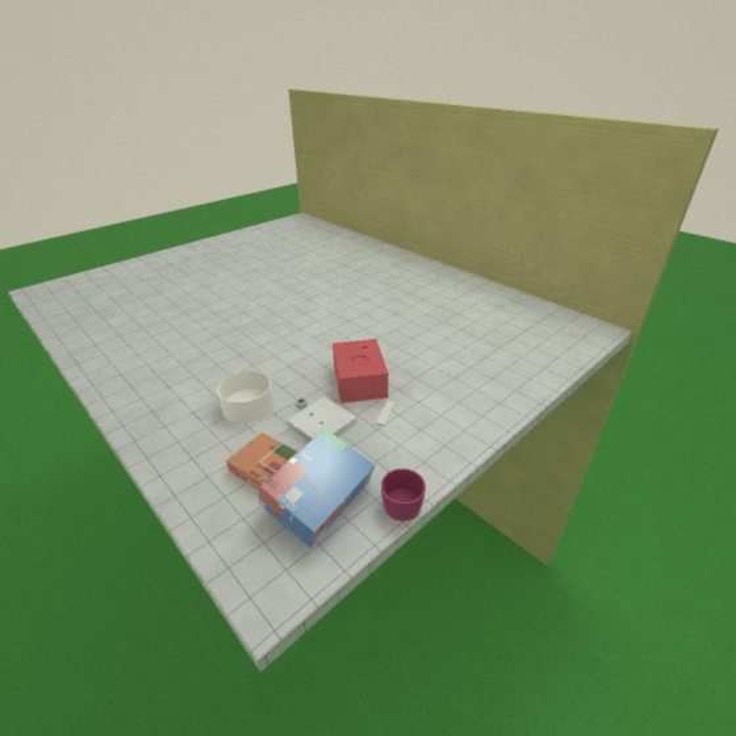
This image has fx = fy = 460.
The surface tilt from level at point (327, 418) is 1°.
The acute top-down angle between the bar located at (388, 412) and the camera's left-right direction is 70°.
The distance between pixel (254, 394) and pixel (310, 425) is 0.148 metres.
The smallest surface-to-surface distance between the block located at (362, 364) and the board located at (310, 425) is 0.020 metres.
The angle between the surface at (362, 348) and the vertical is 90°.
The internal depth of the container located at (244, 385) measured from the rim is 0.041 metres.
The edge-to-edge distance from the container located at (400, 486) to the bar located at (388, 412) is 0.135 metres.
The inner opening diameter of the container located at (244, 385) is 0.088 metres.
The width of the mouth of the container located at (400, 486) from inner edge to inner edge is 0.056 metres.
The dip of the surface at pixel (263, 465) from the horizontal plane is 0°.
